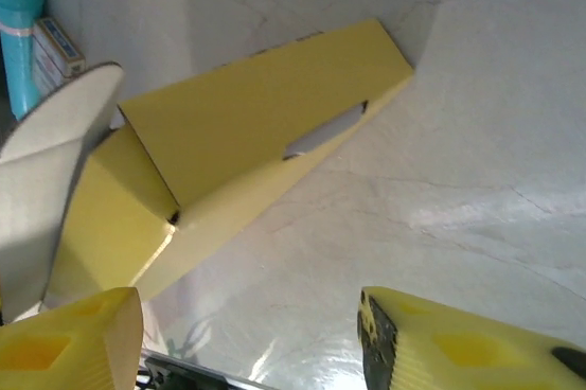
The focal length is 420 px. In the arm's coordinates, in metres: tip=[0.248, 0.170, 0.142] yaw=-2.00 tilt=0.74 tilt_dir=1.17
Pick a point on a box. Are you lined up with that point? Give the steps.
Box: pixel (210, 147)
Where the gripper would land if it went straight down: (454, 125)
Offset right in the image ≈ -0.028 m
Offset up in the image ≈ 0.025 m (measured parallel to the ground, though from here the point appears below the landing spot)
Image right, in the arm's axes = (cos(yaw), sin(yaw)) = (cos(-2.00), sin(-2.00)) = (-0.416, -0.909)
Image up, in the arm's axes = (-sin(yaw), cos(yaw)) = (0.909, -0.416)
Move = offset right × image right + offset up × image up = -0.028 × (-0.416, -0.909) + 0.025 × (0.909, -0.416) = (0.034, 0.015) m
Target = tip + move = (0.248, 0.170) + (0.034, 0.015) = (0.282, 0.185) m
Length of the move = √(0.034² + 0.015²) = 0.037 m
Lined up (within 0.02 m)? 0.037 ≥ 0.02, so no
